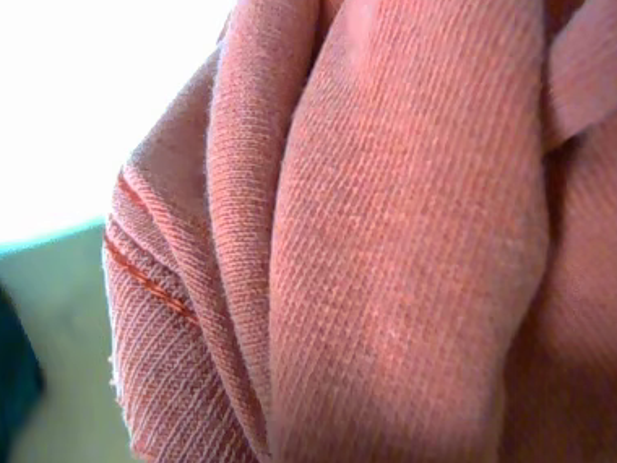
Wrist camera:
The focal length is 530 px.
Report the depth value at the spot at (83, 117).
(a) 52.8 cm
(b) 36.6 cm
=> b
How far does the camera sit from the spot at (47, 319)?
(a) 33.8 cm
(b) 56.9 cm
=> b
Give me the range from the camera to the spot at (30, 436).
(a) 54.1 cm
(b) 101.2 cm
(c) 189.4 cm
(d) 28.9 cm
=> a
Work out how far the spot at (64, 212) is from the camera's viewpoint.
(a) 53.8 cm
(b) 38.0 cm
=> a
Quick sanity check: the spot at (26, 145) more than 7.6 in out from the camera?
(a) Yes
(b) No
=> a
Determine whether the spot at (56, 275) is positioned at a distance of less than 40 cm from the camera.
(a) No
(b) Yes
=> a
